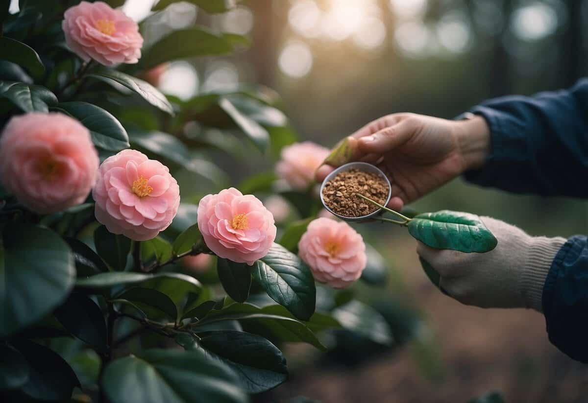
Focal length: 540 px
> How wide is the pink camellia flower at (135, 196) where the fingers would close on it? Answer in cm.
It measures about 7.0 centimeters.
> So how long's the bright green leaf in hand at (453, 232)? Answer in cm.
Maybe 8.0 centimeters.
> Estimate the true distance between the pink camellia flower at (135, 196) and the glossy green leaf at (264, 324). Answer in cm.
Somewhere around 17.5 centimeters.
